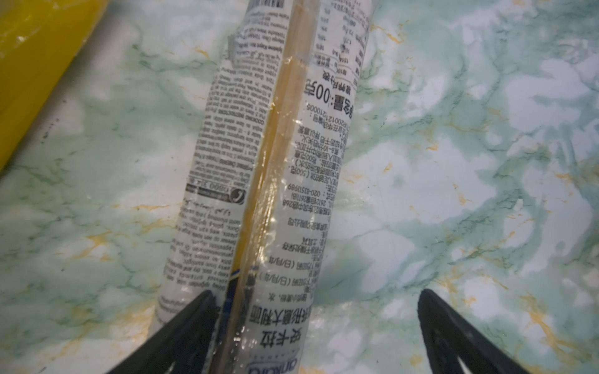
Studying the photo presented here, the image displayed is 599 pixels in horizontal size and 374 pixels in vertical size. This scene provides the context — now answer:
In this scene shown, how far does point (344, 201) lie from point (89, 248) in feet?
0.487

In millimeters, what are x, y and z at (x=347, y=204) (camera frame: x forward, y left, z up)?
(142, -23, -15)

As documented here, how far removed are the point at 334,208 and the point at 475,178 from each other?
0.110m

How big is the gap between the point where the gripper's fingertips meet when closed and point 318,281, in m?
0.043

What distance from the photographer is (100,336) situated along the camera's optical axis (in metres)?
0.115

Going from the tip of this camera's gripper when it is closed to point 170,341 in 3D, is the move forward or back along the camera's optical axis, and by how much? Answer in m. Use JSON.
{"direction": "back", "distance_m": 0.023}

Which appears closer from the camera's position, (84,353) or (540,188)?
(84,353)

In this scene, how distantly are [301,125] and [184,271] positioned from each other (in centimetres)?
8.4

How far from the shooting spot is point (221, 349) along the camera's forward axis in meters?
0.094

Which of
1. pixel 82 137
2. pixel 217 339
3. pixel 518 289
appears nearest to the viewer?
pixel 217 339

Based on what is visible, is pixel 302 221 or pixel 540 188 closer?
pixel 302 221

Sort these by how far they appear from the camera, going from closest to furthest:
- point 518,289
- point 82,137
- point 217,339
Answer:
point 217,339, point 82,137, point 518,289

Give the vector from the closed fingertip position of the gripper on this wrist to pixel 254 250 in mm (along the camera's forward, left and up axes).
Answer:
(4, 27, 20)

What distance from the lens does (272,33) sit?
0.107 meters

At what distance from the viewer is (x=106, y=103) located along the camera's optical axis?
0.122 metres

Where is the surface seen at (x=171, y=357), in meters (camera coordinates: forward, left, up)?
(0.072, 0.049, -0.057)

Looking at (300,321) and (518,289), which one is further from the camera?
(518,289)

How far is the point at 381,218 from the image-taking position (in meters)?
0.145

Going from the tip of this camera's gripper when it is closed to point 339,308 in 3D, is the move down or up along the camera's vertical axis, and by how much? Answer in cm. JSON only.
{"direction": "down", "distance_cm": 2.7}

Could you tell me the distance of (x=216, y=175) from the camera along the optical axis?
0.321 ft

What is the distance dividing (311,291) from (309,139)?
7.6cm

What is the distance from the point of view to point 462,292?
0.151 m

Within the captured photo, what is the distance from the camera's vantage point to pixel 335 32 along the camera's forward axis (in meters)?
0.116

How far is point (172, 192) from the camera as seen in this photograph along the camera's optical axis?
125 millimetres

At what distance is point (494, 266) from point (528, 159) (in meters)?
0.085

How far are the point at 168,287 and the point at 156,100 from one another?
10.0 centimetres

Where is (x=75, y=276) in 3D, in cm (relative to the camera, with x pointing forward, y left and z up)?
(11.4, 13.0, -4.8)
